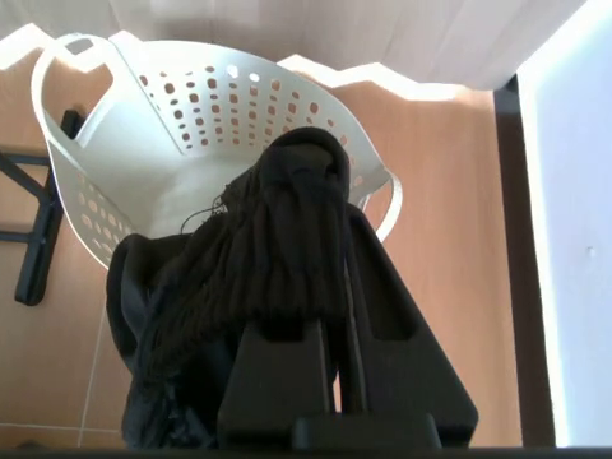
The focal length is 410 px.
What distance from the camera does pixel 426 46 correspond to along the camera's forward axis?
0.863 meters

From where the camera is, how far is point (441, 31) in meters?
0.823

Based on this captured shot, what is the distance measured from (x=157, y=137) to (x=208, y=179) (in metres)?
0.159

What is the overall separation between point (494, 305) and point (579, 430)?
264 mm

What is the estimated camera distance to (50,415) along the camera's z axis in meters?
0.708

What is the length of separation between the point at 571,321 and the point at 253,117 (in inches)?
26.38

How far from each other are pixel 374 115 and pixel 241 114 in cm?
38.5

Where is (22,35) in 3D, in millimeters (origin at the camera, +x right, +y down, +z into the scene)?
(-649, -445, 908)

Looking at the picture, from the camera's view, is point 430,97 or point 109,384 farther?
point 430,97

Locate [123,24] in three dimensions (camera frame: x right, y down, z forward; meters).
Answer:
(-0.398, -0.446, 0.876)

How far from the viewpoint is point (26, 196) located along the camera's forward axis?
0.814 m

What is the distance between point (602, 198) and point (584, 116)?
0.528 feet

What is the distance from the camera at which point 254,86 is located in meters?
0.653

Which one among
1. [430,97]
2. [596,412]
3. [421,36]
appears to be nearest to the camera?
[596,412]

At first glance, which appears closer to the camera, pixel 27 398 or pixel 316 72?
pixel 27 398

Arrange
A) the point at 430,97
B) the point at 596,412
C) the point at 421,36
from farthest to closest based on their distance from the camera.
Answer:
the point at 430,97 → the point at 421,36 → the point at 596,412

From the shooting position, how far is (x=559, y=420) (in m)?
0.742

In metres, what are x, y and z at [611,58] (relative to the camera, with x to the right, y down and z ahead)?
(0.515, -0.290, 0.705)

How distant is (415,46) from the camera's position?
0.864 meters

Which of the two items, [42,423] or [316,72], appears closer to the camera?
[42,423]

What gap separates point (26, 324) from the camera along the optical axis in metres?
0.745

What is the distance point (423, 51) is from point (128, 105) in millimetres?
613

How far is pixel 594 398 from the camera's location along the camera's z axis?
2.217ft
